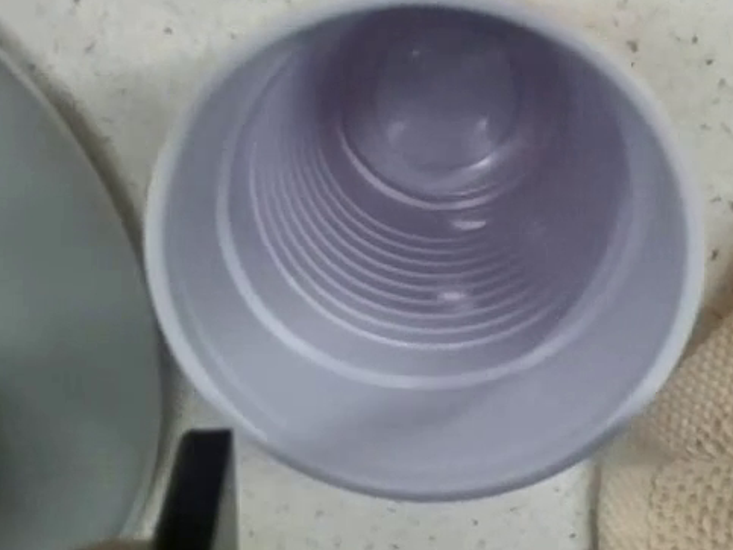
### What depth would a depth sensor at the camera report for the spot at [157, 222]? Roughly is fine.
184 mm

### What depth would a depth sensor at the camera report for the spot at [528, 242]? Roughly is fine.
262 mm

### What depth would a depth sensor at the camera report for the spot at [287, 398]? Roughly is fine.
211 mm

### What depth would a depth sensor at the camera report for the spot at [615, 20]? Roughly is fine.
285 mm

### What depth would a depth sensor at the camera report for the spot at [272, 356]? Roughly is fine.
214 mm

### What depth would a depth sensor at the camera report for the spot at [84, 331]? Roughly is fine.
330 mm

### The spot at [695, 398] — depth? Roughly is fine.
306 mm

